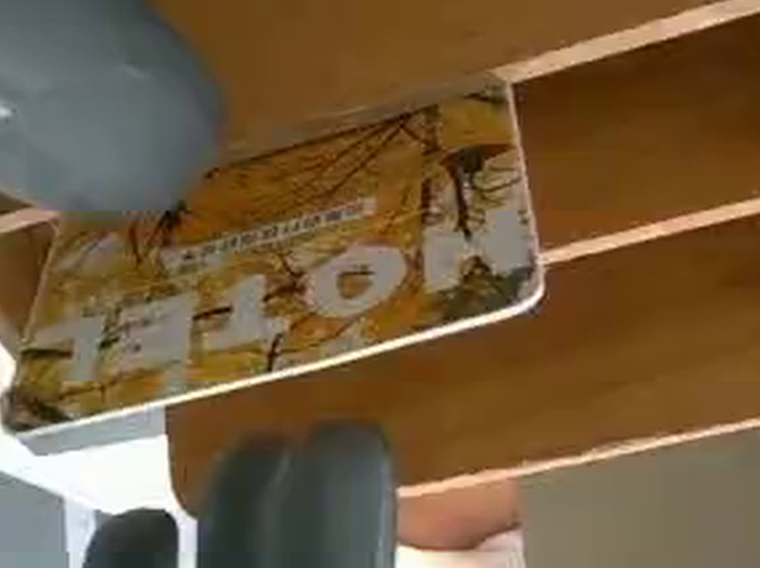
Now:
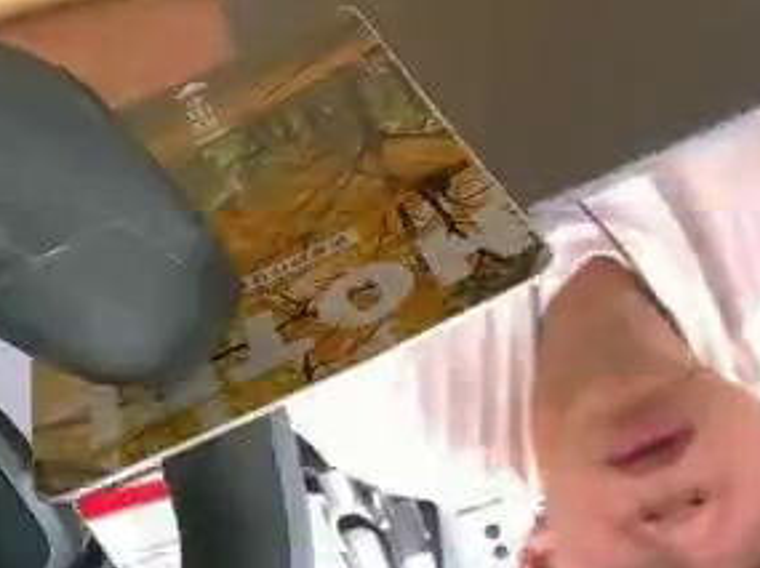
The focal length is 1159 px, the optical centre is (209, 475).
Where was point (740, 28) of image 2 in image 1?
out of view
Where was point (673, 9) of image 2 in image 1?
out of view
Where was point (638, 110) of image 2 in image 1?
out of view
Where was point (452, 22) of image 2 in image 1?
out of view
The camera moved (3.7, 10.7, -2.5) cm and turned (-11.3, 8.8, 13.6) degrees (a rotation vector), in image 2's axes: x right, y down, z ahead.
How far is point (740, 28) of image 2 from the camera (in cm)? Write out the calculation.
Same point in image 1: out of view, so can't triangulate
Estimated depth ≈ 28.6 cm
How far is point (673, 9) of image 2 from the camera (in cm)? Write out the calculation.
Same point in image 1: out of view, so can't triangulate
Estimated depth ≈ 29.4 cm
